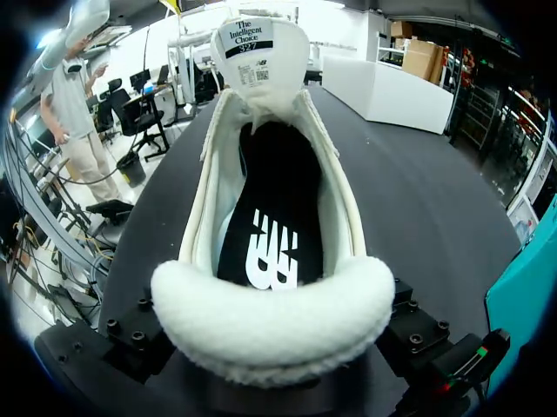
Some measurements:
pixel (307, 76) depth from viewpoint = 47 inches
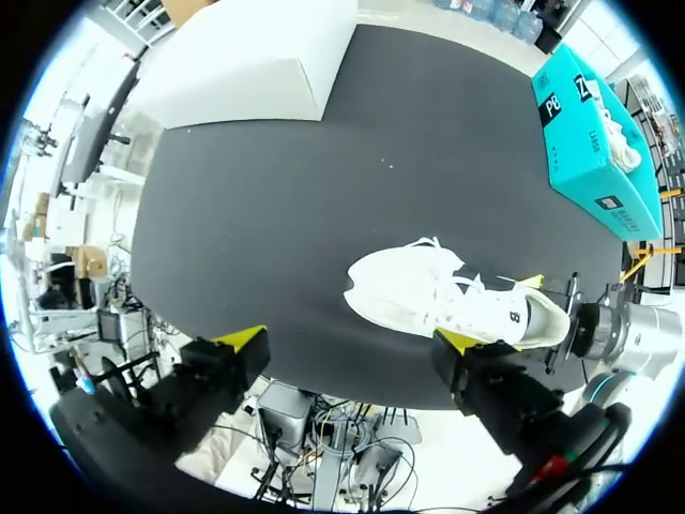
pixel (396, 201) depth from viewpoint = 11 inches
